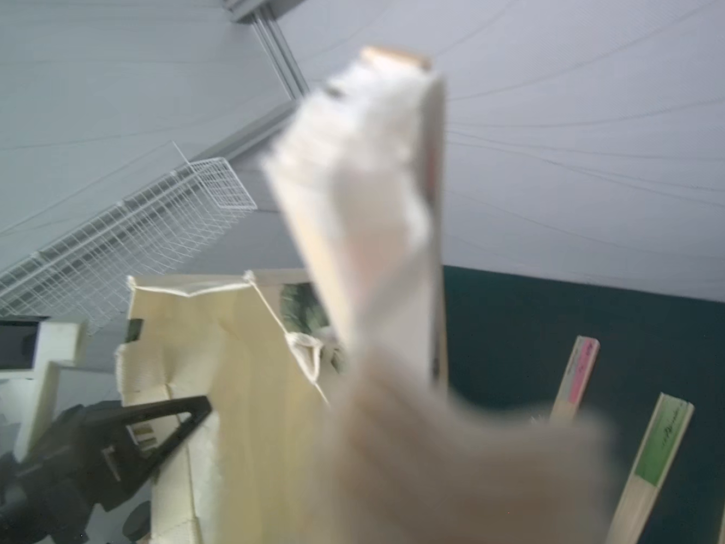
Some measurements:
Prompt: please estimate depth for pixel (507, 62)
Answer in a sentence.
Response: In this image, the depth of pixel (507, 62) is roughly 50.4 cm.

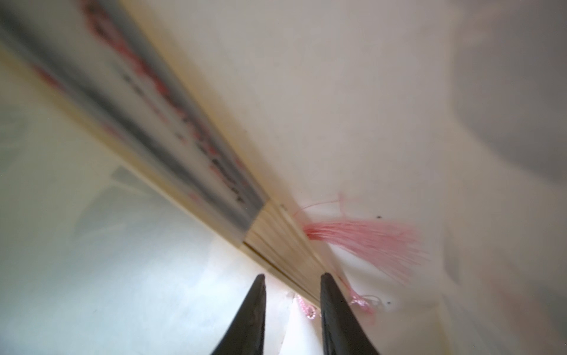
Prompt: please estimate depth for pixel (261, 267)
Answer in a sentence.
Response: In this image, the depth of pixel (261, 267) is roughly 9.8 cm.

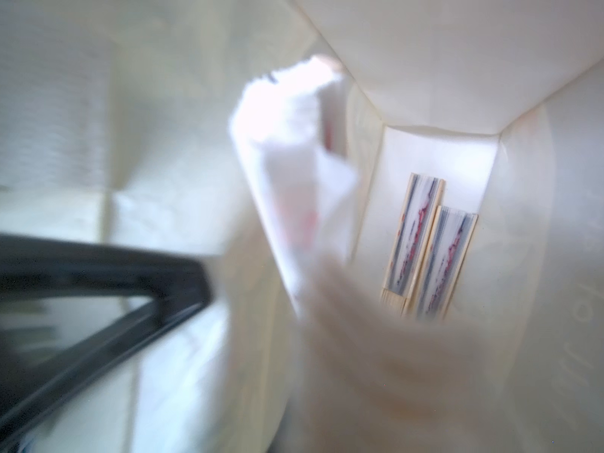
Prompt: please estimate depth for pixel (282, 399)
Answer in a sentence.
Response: In this image, the depth of pixel (282, 399) is roughly 19.2 cm.

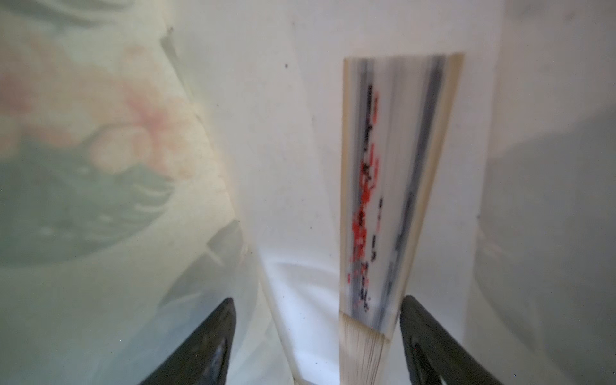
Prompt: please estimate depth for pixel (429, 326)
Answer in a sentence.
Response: In this image, the depth of pixel (429, 326) is roughly 7.2 cm.

